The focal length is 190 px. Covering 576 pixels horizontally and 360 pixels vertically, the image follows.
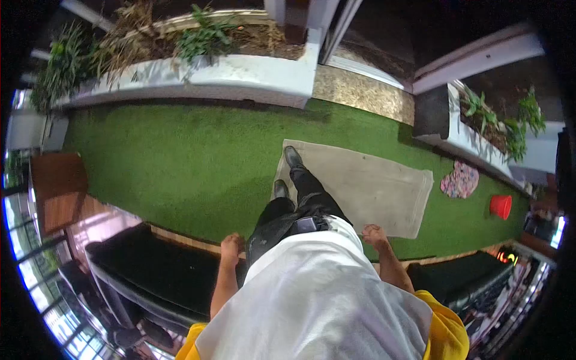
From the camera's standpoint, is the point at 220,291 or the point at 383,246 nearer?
the point at 220,291

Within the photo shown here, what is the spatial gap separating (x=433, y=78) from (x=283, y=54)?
1203 mm

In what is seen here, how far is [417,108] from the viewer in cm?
124.5

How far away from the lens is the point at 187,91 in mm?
980

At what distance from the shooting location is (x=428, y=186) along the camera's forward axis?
1360 mm

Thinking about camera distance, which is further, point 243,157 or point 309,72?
point 243,157

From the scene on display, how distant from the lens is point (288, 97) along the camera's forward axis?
1.07 metres

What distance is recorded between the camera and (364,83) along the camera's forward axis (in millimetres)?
1235

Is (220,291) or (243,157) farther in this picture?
(243,157)

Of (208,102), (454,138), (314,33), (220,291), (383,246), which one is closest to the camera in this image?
(220,291)

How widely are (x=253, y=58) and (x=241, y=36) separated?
19.3 centimetres

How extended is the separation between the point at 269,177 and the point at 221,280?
928mm

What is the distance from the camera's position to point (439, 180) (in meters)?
1.38

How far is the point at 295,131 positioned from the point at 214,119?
0.61 m

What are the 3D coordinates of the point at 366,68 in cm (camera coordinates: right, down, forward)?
(61.1, -84.2, 120.3)

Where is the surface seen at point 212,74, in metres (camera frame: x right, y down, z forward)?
(-0.391, -0.504, 0.783)

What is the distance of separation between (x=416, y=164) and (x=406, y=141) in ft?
0.76

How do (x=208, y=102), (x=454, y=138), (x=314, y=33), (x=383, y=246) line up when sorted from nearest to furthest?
1. (x=383, y=246)
2. (x=314, y=33)
3. (x=454, y=138)
4. (x=208, y=102)

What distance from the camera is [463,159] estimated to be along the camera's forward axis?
4.276 ft

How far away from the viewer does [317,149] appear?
4.358 ft

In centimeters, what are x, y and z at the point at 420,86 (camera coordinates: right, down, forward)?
(110.5, -74.3, 113.4)

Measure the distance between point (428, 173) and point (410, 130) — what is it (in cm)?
44.0

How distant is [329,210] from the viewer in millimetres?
546
